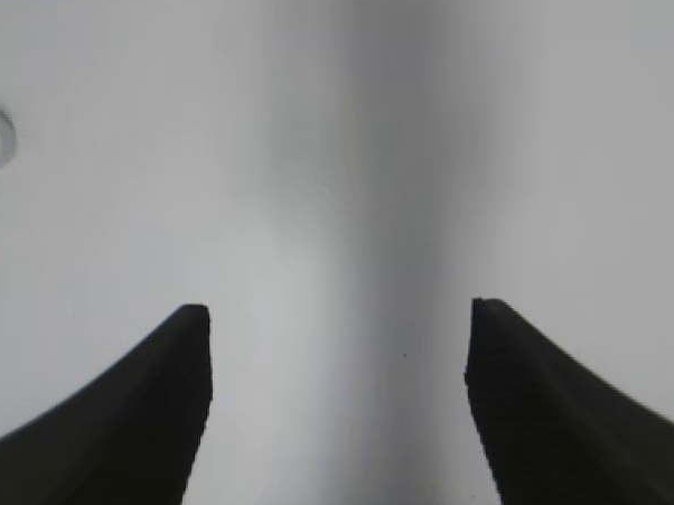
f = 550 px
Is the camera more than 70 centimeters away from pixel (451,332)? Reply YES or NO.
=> NO
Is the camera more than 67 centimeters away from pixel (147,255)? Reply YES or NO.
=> NO
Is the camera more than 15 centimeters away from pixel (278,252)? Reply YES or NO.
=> YES
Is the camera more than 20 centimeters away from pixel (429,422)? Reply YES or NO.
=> YES
